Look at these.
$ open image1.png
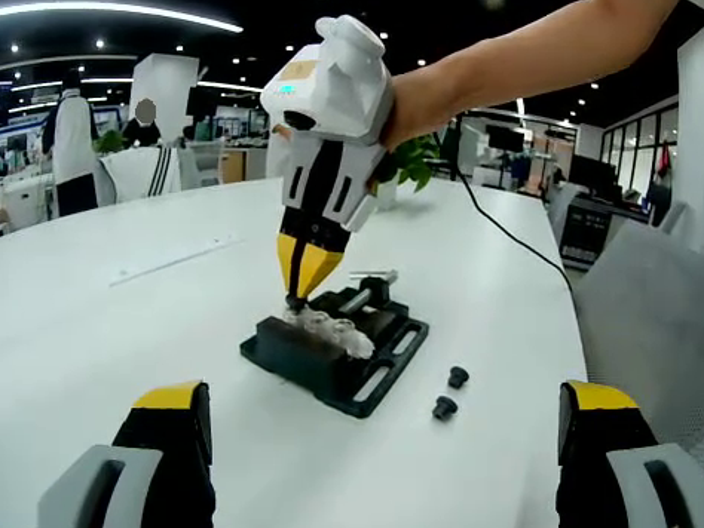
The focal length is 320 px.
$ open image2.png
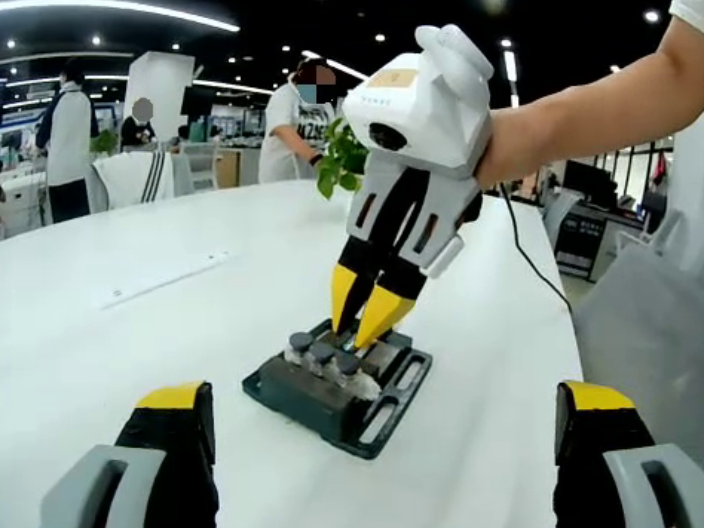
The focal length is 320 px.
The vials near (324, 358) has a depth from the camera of 23.9 cm.
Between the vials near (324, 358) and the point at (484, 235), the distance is 78.3 cm.
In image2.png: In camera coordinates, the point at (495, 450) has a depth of 21.6 cm.
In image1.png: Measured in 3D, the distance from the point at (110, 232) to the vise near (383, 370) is 69.7 cm.
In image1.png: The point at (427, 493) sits 16.0 cm from the camera.
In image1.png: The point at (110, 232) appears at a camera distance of 58.2 cm.
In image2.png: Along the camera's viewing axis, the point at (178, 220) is 76.1 cm out.
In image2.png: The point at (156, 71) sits 410.1 cm from the camera.
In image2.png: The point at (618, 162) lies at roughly 389.0 cm from the camera.
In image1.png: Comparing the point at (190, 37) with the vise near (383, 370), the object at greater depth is the point at (190, 37).
